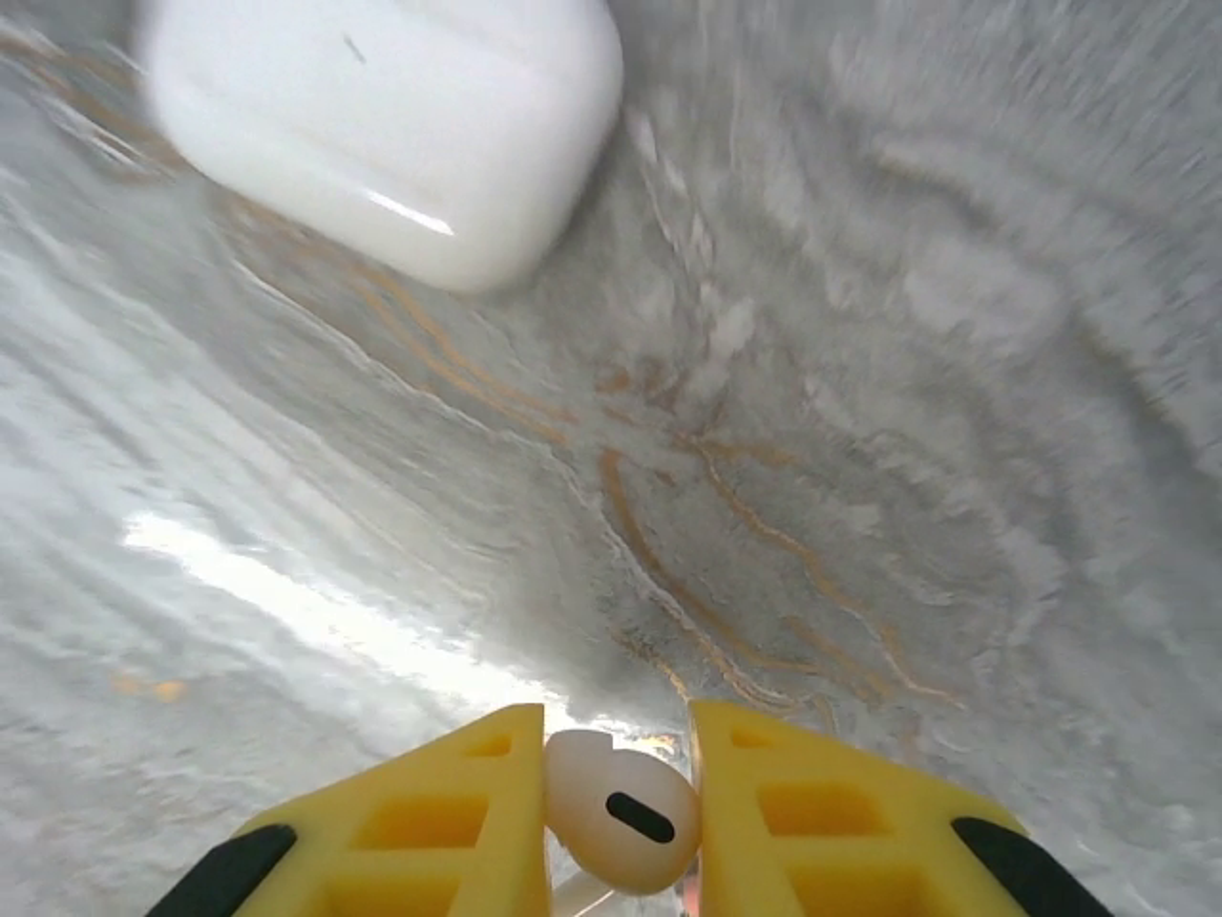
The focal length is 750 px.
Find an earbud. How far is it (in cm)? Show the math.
Location: (621, 807)
Edge pixels: (586, 871), (642, 754)
Span in the image = √((642 - 586)² + (871 - 754)²) = 130 px
Actual span ≈ 1.4 cm
Depth = focal length · actual span / span in the image = 750 · 1.4 / 130 = 8.1 cm
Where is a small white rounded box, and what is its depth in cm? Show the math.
Location: (426, 132)
Edge pixels: (174, 146), (602, 146)
Span in the image = 602 - 174 = 428 px
Actual span ≈ 5.7 cm
Depth = focal length · actual span / span in the image = 750 · 5.7 / 428 = 10.0 cm
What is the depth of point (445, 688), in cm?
12.5
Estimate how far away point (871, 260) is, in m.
0.11
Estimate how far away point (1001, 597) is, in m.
0.12
